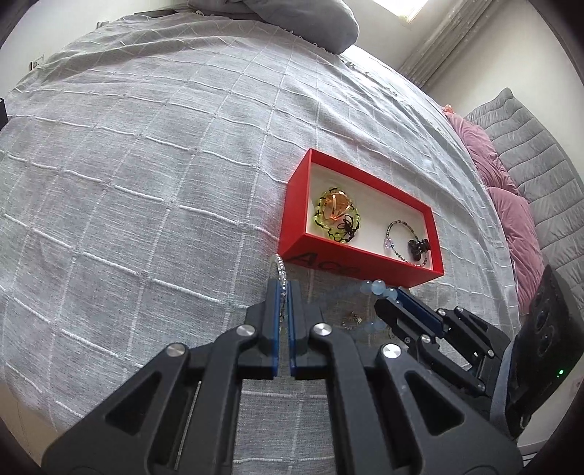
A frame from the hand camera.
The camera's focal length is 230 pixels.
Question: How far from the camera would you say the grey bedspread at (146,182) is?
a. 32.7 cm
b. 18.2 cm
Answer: b.

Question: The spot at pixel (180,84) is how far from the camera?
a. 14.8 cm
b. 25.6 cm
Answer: b.

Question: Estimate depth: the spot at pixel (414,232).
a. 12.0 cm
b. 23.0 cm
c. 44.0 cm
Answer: b.

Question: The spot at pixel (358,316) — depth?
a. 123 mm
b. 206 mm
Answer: b.

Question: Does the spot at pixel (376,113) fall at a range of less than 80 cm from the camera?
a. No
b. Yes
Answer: b.

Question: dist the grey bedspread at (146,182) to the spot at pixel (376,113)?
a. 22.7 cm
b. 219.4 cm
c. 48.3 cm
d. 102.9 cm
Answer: c.

